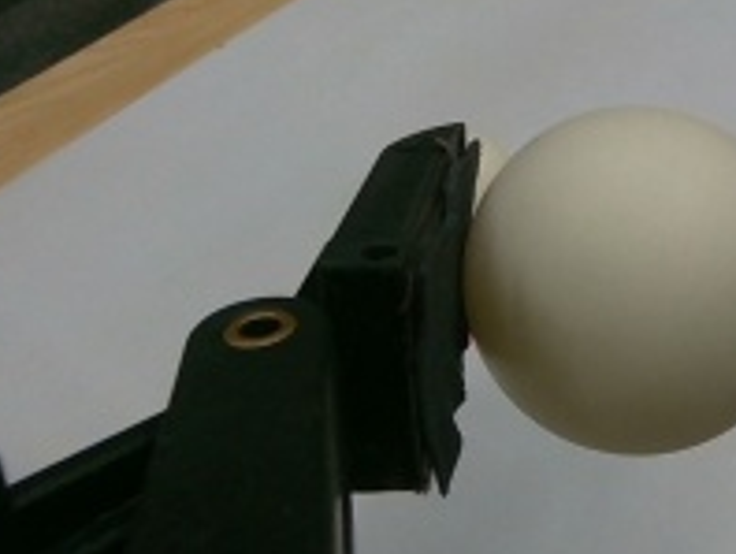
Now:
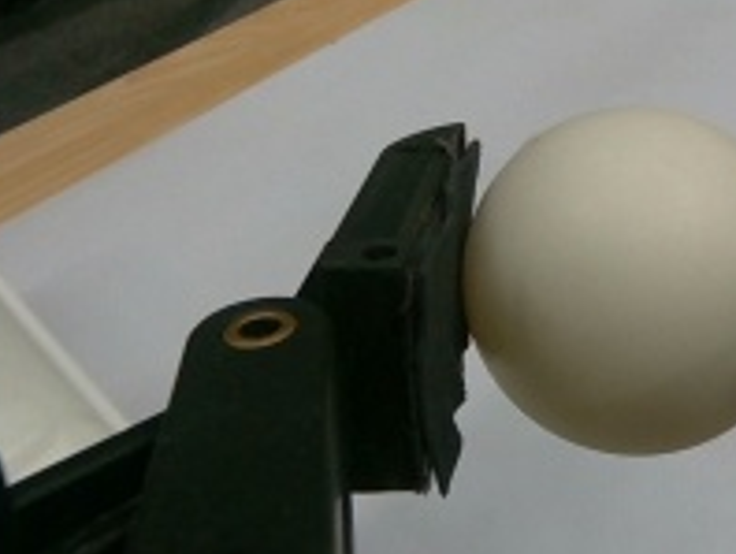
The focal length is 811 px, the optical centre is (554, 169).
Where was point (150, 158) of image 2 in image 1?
[16, 195]
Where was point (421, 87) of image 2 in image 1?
[319, 90]
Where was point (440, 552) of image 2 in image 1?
out of view
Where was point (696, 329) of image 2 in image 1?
moved
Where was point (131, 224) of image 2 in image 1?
out of view
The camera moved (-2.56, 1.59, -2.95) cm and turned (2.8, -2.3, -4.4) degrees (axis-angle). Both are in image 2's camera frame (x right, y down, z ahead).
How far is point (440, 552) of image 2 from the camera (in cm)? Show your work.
In image 1: out of view, so can't triangulate
Depth by eye ≈ 23.8 cm
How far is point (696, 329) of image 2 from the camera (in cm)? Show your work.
In image 1: it moved, so can't triangulate
Depth by eye ≈ 7.2 cm
